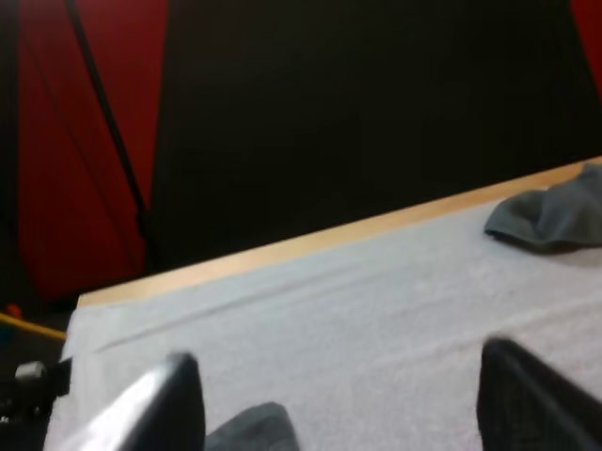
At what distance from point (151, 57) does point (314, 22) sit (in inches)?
13.25

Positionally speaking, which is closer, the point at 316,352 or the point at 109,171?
the point at 316,352

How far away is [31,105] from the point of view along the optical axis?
1.160 m

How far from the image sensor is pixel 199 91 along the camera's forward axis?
1.201m

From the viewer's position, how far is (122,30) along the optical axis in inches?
44.39

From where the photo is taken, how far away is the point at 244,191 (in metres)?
1.306

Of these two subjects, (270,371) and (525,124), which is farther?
(525,124)

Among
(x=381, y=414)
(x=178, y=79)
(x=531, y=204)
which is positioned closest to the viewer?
(x=381, y=414)

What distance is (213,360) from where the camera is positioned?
2.158 ft

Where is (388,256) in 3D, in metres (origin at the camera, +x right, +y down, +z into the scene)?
(0.104, 0.029, 0.782)

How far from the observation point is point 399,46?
4.028 feet

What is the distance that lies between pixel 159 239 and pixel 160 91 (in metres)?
0.338

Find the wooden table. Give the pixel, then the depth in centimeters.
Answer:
(310, 242), 85.0 centimeters

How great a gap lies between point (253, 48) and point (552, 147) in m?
0.748

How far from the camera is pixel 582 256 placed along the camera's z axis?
70.8cm

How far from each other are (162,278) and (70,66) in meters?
0.563

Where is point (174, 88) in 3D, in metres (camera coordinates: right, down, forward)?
(-0.286, -0.304, 1.191)

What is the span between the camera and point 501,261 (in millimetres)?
728
